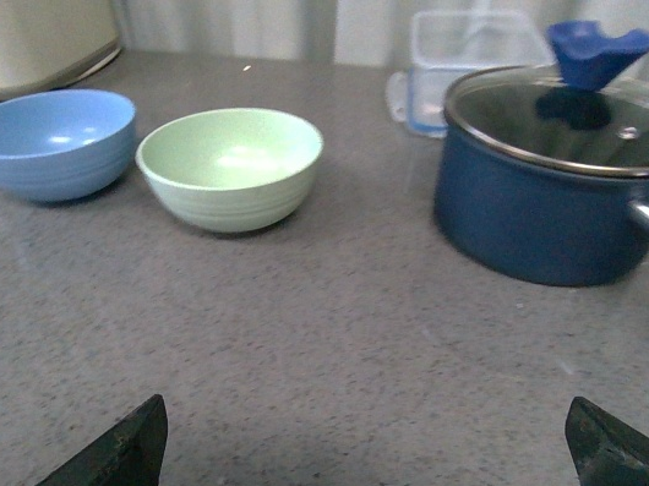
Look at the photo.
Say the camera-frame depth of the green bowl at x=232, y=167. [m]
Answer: 0.408
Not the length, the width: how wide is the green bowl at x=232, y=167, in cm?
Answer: 11.7
